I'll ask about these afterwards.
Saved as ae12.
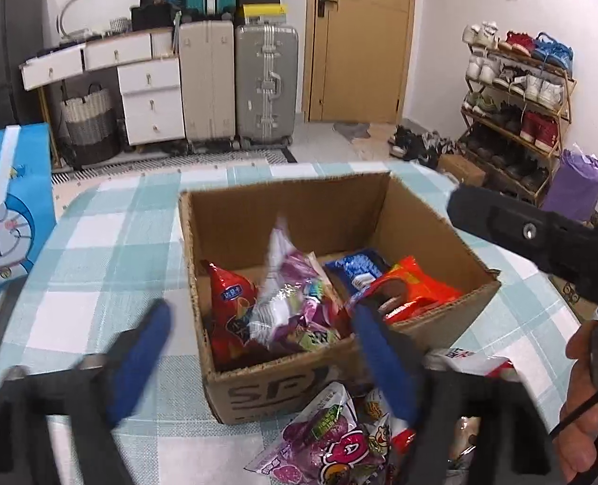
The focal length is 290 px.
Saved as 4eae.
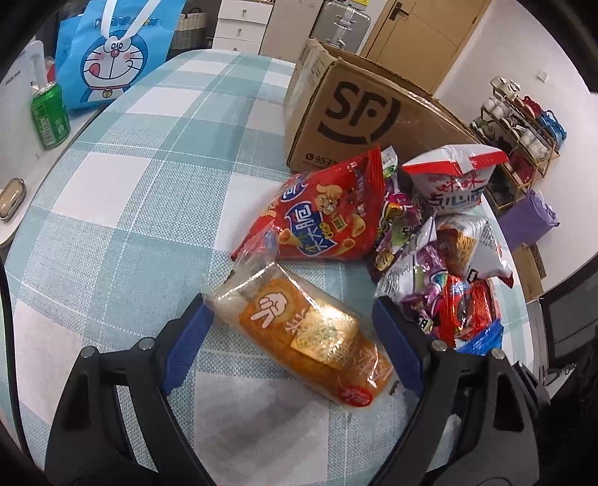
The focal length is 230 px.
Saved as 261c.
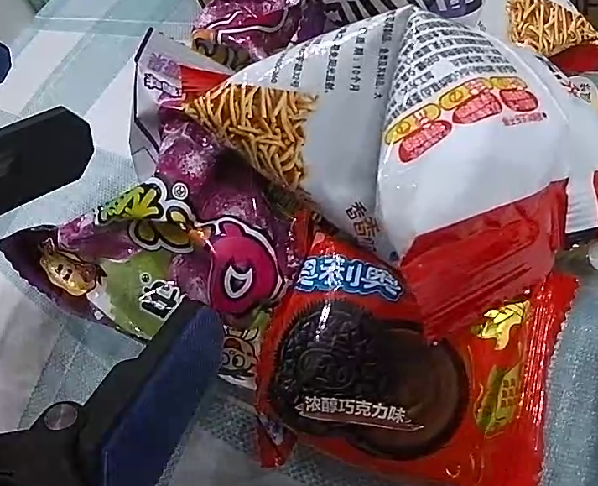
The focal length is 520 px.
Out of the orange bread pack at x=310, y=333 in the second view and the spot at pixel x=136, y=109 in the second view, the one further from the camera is the spot at pixel x=136, y=109 in the second view.
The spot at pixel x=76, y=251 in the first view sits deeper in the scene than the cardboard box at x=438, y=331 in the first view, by 12.6cm.
